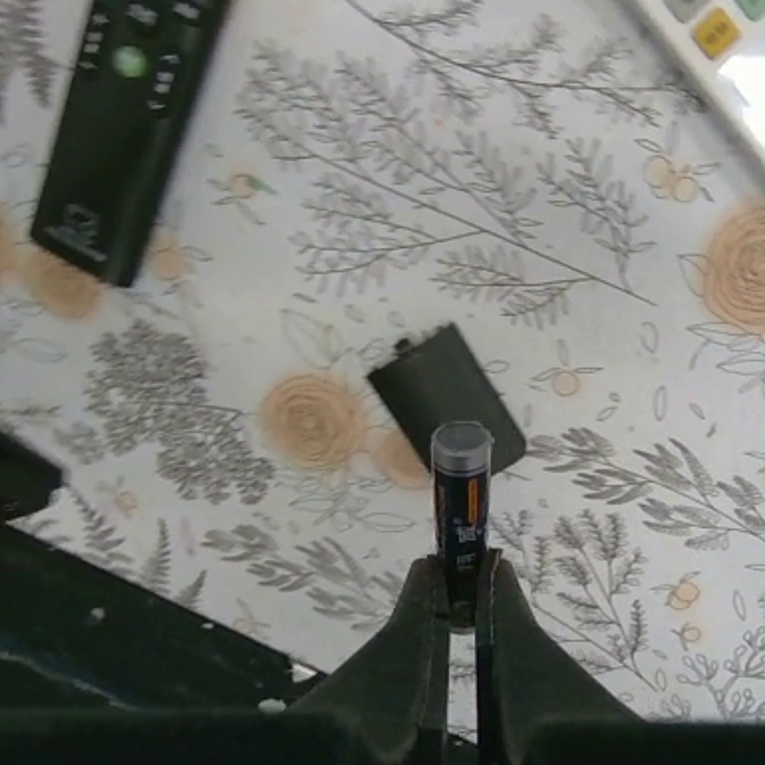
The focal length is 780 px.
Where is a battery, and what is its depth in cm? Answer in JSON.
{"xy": [459, 444], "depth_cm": 12.9}
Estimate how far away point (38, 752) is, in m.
0.03
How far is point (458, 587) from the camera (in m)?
0.13
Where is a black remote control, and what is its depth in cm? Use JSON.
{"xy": [146, 48], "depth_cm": 24.1}
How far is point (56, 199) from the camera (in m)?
0.26
